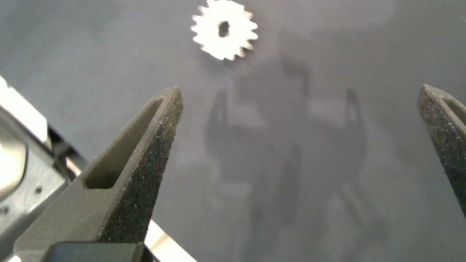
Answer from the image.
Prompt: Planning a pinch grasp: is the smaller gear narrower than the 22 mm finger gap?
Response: no

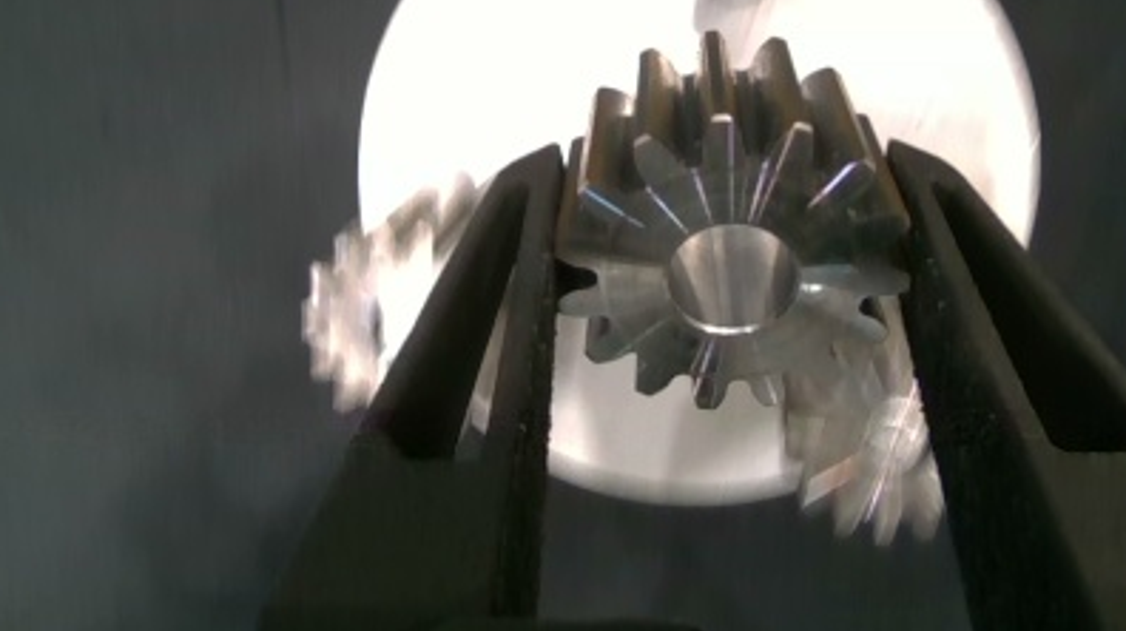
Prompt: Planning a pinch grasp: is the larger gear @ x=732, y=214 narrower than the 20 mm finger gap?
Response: no

